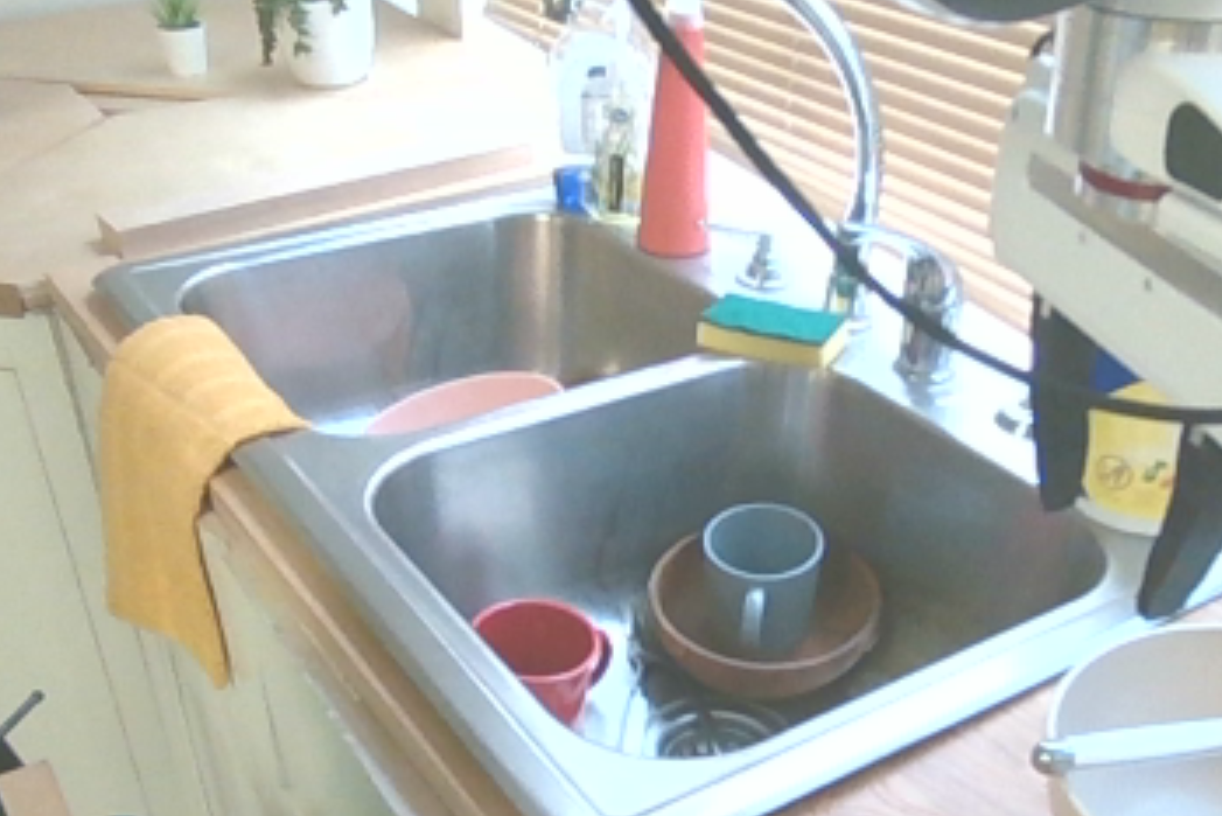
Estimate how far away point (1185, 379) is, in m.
0.458
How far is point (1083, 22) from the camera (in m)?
0.429
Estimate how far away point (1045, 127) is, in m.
0.515
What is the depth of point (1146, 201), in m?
0.449
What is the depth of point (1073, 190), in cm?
50.9
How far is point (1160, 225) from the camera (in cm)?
45.9
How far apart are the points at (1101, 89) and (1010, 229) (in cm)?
12.7
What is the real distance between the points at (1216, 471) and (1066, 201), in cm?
11.9
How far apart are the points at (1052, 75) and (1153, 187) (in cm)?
10.8
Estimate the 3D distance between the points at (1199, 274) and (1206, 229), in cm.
3.0
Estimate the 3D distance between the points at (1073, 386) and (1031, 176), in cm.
8.5
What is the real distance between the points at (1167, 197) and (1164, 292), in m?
0.039
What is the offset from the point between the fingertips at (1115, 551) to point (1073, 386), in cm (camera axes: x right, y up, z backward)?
-1.8, 6.7, 0.3
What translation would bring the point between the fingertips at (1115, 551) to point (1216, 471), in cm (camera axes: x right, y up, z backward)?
0.3, 2.3, 9.2
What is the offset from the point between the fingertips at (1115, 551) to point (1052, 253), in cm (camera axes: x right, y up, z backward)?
-3.6, 11.2, 3.4
